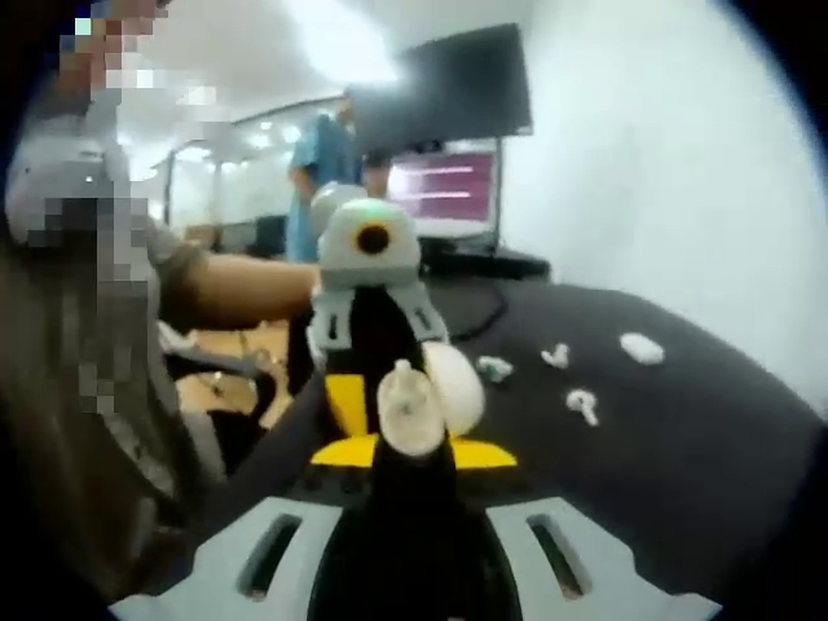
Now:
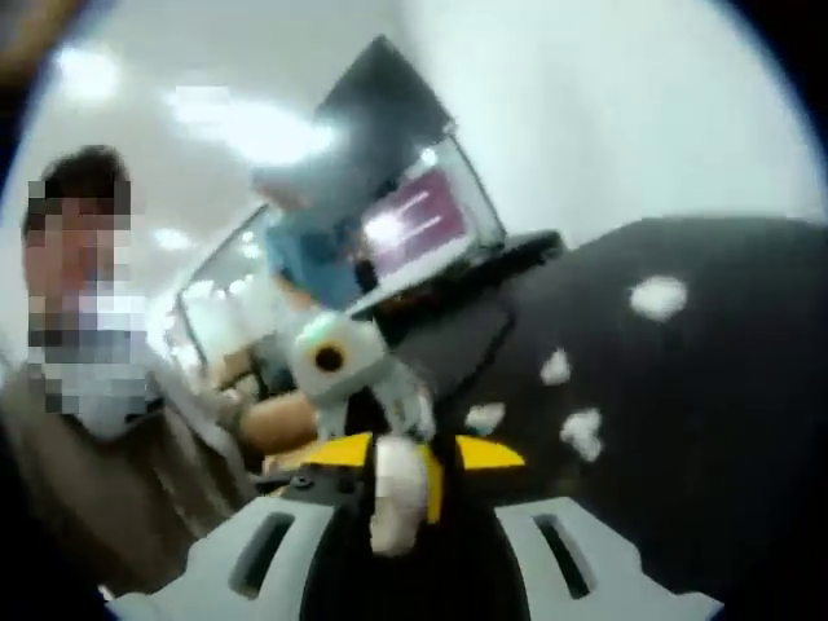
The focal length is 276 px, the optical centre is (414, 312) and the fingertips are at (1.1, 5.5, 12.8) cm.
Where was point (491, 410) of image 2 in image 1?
[502, 363]
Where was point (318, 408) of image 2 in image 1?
[323, 283]
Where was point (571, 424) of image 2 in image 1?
[576, 395]
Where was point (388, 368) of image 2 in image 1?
[414, 279]
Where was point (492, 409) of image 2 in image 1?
[502, 363]
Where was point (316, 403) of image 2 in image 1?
[325, 277]
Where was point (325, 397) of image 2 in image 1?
[341, 275]
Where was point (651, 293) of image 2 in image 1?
[637, 342]
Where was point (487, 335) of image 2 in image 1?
[485, 309]
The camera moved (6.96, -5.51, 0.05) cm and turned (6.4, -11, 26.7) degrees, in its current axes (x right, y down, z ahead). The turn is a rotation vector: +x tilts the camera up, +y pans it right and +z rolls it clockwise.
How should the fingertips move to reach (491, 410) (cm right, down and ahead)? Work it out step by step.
Same point in image 1: (502, 363)
Lens distortion: small
Without the rotation = (502, 363) rotated by (-6.4, 11, -26.7) degrees = (589, 337)
Shift in x = 589 - 491 = 98 px
Pixels from centre = 589 - 414 = 175 px
Depth = (focal length · move right - pixels from centre · move ahead) / shift = (276 · 6.96 - 175 · 0.05) / 98 = (1920.96 - 8.75) / 98 = 1912.21 / 98 = 19.5 cm
Right of the camera ≈ 5.9 cm
Down from the camera ≈ 7.5 cm
Offset = (right, down, depth) - fingertips = (5.9, 7.5, 19.5) - (1.1, 5.5, 12.8) = (4.8, 2.0, 6.7) cm
Would the fingertips close on that exact spot? no
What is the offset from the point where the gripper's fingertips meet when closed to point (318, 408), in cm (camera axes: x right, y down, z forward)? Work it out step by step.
Same point in image 1: (323, 283)
Lens distortion: too large to triangulate
Estimated depth ≈ 22.1 cm
Right of the camera ≈ -8.4 cm
Down from the camera ≈ 8.4 cm
Offset = (right, down, depth) - fingertips = (-8.4, 8.4, 22.1) - (1.1, 5.5, 12.8) = (-9.5, 2.9, 9.3) cm
Would the fingertips close on that exact spot? no
